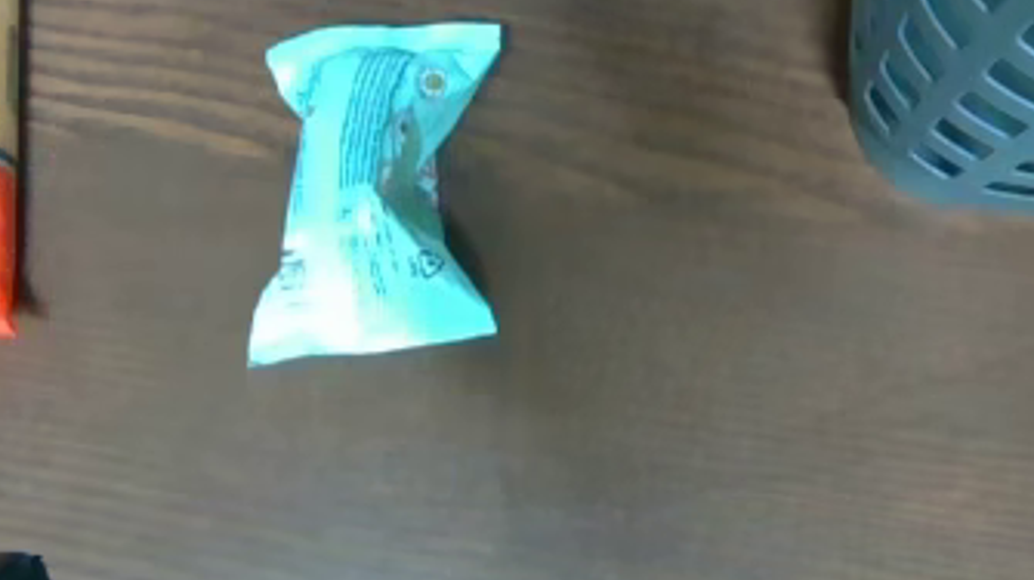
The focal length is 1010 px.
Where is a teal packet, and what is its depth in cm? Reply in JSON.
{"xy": [368, 294], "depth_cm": 32.0}
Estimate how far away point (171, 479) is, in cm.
33.9
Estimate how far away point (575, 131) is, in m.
0.382
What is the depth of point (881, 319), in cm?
36.8
